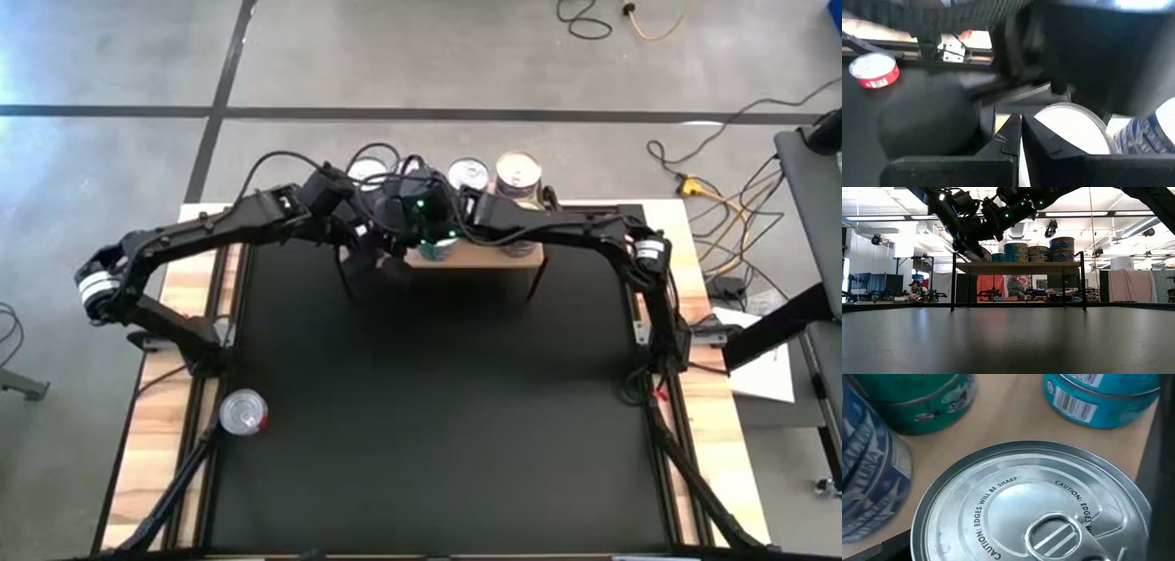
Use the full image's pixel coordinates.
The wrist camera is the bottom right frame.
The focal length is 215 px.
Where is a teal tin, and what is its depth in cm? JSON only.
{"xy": [1099, 396], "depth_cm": 12.8}
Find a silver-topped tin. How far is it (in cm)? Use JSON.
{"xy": [1020, 540], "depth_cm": 7.8}
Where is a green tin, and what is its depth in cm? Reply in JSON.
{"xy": [921, 400], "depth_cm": 13.5}
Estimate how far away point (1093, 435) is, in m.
0.15
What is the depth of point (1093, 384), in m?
0.12
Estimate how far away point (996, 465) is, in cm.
9.2
